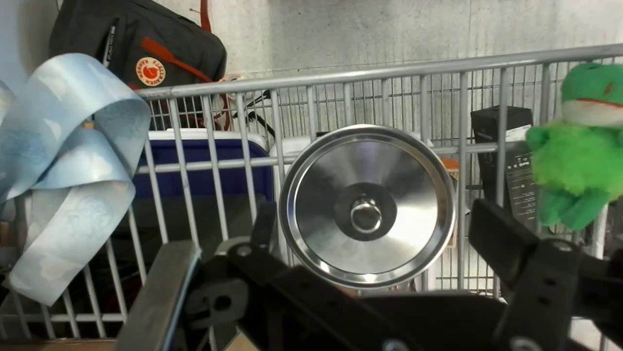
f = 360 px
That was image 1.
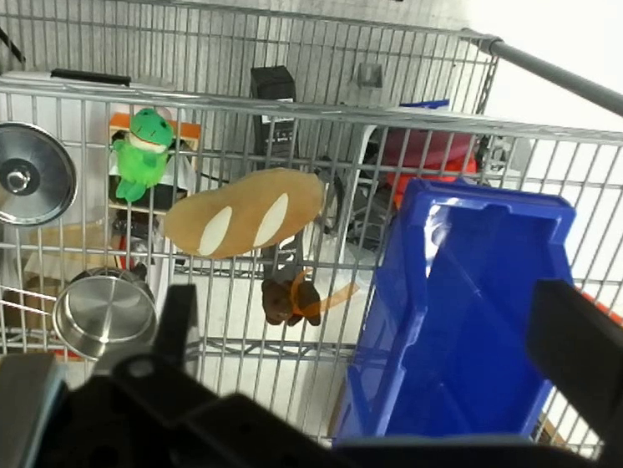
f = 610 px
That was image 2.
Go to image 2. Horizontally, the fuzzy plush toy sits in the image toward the left.
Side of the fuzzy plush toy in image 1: right.
